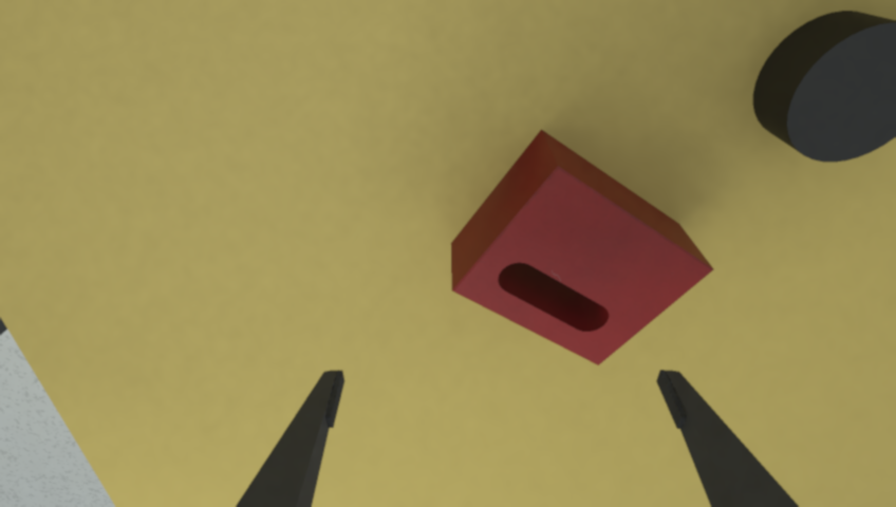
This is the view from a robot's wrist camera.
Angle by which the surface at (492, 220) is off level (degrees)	90
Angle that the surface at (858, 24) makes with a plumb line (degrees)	0
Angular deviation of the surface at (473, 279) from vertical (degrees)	89
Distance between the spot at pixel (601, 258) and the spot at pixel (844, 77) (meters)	0.073
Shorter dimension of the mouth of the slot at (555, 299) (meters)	0.012
